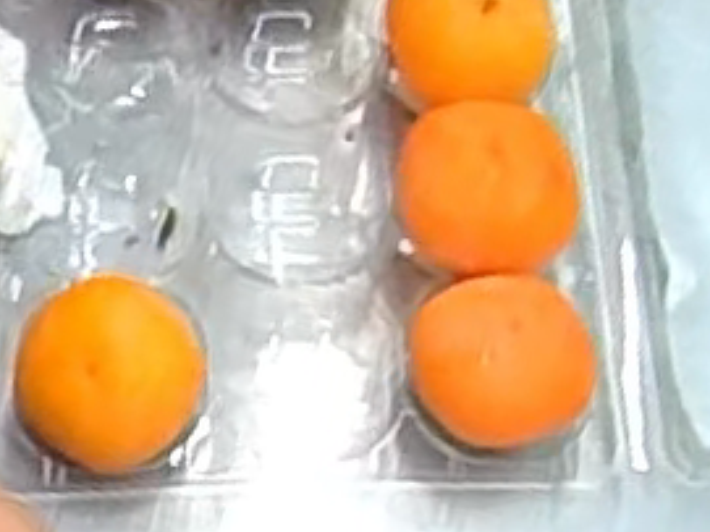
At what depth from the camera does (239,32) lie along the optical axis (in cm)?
51.2

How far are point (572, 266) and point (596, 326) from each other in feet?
0.06

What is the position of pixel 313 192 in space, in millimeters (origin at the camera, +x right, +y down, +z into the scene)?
(-13, -22, 492)

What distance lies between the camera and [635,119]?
50.0cm

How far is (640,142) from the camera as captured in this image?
49.5 cm

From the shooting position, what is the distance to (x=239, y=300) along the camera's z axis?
471 mm

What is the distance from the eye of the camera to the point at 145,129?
48.2cm

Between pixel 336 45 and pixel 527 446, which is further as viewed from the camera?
pixel 336 45

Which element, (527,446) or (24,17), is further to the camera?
(24,17)

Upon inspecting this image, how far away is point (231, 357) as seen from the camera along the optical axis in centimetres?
47.3

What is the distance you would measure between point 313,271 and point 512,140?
72 millimetres

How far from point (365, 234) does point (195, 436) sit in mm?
90

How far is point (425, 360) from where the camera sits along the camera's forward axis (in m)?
0.44

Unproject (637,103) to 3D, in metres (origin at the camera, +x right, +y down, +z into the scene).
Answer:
(0.088, -0.050, 0.498)

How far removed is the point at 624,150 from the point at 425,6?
8.5cm

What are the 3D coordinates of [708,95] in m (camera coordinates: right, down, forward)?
(0.112, -0.054, 0.510)

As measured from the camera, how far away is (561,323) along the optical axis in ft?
1.48

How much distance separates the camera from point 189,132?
48.2cm

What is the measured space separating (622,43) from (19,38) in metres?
0.19

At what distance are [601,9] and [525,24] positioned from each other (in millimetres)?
67
